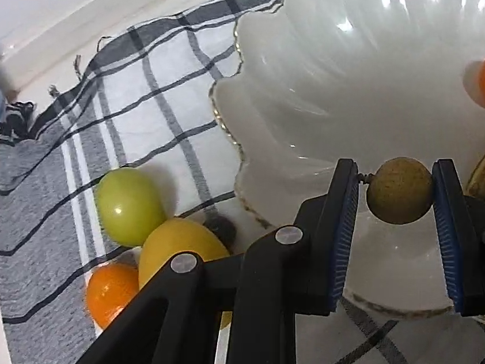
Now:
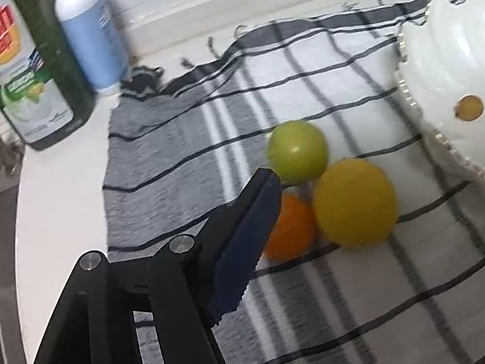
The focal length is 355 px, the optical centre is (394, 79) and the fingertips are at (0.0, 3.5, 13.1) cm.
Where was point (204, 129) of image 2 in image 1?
[63, 174]
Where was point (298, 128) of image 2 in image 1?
[120, 182]
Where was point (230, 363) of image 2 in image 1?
out of view
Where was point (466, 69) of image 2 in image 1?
[350, 57]
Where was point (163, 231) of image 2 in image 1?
[37, 299]
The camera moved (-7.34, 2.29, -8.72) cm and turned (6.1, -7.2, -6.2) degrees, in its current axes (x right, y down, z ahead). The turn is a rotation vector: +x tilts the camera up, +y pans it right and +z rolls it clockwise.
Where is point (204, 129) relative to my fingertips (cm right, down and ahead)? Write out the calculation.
Same point in image 1: (63, 174)
Lens distortion: too large to triangulate
Depth ≈ 29.5 cm
Right of the camera ≈ -17.7 cm
Down from the camera ≈ 4.6 cm
From the fingertips = (right, down, depth) − fingertips = (-17.7, 4.6, 29.5) − (0.0, 3.5, 13.1) = (-17.7, 1.1, 16.4) cm
Between the fingers? no
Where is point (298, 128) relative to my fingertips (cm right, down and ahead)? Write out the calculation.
Same point in image 1: (120, 182)
Lens distortion: too large to triangulate
Depth ≈ 24.8 cm
Right of the camera ≈ -7.0 cm
Down from the camera ≈ 3.5 cm
From the fingertips = (right, down, depth) − fingertips = (-7.0, 3.5, 24.8) − (0.0, 3.5, 13.1) = (-7.0, 0.0, 11.7) cm
Between the fingers? no
